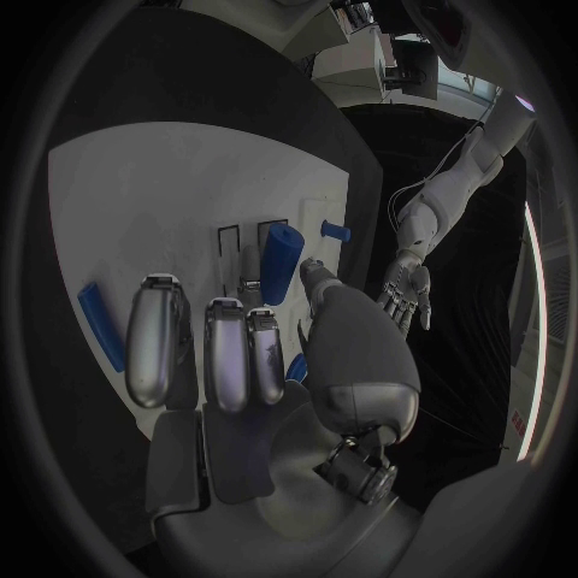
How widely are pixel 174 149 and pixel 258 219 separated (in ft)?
0.292

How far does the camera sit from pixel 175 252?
0.100 m

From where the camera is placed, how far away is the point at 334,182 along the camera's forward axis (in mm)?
240

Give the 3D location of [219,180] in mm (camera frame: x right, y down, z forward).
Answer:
(-51, -68, 110)

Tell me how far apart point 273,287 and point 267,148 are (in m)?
0.108

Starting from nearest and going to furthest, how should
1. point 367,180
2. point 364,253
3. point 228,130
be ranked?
point 228,130, point 367,180, point 364,253

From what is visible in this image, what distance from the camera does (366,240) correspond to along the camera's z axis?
1.603 ft

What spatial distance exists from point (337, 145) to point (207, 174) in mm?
231

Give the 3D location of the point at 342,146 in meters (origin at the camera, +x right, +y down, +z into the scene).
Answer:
(0.104, -0.205, 0.239)

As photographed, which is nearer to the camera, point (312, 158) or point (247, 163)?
point (247, 163)

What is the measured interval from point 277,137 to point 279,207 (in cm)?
6.0

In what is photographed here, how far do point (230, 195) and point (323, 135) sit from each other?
16.9 centimetres

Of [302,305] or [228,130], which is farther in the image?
[302,305]

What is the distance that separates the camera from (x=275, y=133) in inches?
5.30

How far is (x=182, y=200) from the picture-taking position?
0.094 metres

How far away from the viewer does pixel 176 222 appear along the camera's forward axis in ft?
0.312

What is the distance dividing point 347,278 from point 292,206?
0.284m

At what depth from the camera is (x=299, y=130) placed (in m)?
0.157

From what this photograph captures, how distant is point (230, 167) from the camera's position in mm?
114

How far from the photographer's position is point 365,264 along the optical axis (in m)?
0.548

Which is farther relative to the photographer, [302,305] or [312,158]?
[302,305]

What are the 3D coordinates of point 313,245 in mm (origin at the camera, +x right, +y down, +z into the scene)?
(42, -51, 231)

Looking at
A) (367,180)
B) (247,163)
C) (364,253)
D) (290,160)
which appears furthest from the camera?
(364,253)
